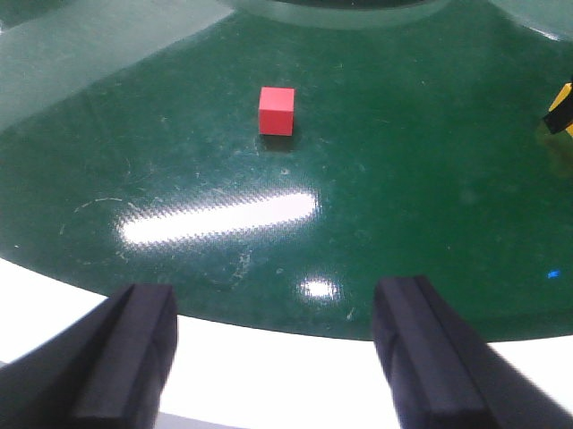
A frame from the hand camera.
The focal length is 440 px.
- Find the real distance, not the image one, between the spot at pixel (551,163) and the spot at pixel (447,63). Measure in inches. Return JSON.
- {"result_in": 6.9}
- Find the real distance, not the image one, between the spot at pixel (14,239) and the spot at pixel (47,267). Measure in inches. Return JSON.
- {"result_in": 1.7}
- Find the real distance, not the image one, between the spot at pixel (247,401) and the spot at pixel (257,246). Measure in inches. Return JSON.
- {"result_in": 5.3}
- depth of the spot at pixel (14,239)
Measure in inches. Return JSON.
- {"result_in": 14.9}
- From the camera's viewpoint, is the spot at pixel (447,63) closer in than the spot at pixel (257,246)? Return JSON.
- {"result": false}
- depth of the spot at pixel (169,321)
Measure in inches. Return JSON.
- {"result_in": 4.1}
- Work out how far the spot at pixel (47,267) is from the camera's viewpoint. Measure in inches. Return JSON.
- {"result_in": 14.3}
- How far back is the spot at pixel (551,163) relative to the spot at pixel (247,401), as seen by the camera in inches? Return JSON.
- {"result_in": 6.6}
